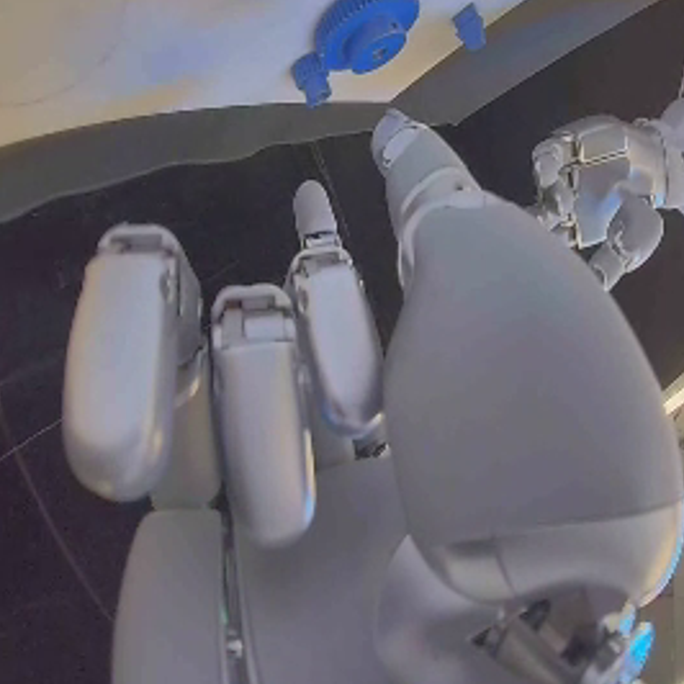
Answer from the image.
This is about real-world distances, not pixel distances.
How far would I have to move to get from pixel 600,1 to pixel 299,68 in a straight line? 38.8 centimeters
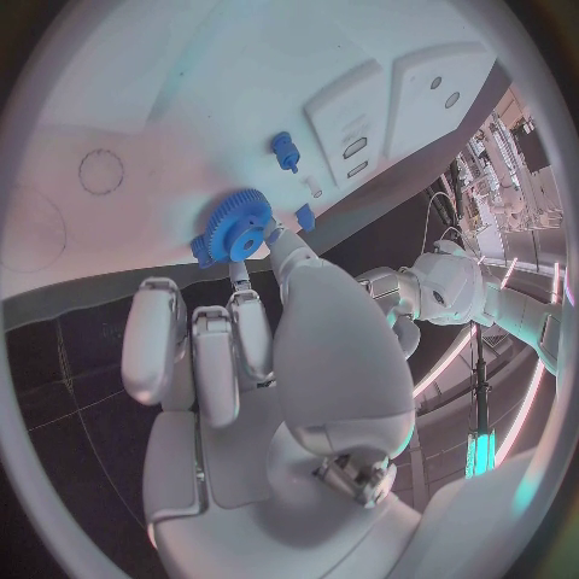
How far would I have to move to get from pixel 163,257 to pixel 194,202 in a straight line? 6.6 centimeters
